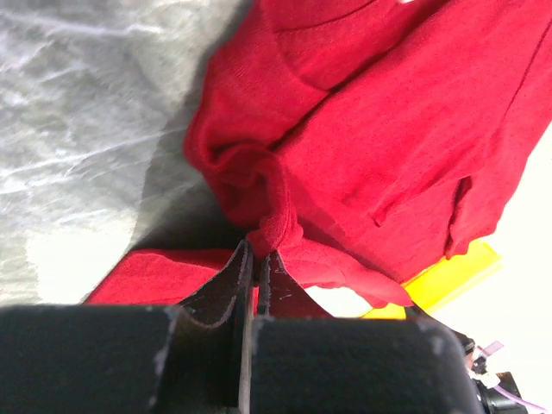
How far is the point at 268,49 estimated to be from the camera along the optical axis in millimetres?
123

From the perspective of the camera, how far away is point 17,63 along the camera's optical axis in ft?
0.329

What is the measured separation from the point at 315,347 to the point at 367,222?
0.290m

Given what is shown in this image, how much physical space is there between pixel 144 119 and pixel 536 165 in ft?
1.741

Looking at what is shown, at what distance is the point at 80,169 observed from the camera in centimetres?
13.8

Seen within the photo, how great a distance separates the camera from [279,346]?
0.102 feet

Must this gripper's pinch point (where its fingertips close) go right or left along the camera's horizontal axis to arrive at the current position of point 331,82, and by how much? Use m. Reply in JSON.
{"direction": "right", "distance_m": 0.033}

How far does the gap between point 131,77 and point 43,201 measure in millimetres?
68

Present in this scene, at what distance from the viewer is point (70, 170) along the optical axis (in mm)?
136

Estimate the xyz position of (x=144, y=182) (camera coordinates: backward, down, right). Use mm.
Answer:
(-160, -13, -62)

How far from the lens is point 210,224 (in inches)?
8.36

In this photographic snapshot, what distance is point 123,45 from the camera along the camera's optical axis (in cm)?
11.0

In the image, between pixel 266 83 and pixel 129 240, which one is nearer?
pixel 266 83

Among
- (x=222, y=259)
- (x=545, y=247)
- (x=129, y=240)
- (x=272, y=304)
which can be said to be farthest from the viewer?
(x=545, y=247)

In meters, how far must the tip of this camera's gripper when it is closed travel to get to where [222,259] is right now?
0.070

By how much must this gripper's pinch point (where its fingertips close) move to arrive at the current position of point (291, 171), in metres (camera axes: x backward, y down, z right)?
(-0.047, -0.040, 0.016)

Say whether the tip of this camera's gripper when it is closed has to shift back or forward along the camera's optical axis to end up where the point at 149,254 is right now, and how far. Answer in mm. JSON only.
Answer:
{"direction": "forward", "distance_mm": 49}

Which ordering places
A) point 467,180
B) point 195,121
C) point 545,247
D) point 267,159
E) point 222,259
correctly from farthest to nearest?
point 545,247 → point 467,180 → point 222,259 → point 267,159 → point 195,121

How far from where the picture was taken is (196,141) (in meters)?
0.145

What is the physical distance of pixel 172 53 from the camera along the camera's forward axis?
0.119m

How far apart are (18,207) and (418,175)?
0.274 metres

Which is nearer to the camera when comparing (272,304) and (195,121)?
(272,304)

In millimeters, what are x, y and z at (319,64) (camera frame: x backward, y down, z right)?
(-148, -64, 20)

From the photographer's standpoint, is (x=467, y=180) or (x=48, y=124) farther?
(x=467, y=180)

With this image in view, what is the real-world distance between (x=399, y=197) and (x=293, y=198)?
0.399 feet

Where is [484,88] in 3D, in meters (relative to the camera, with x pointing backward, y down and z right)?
(-0.224, -0.081, 0.141)
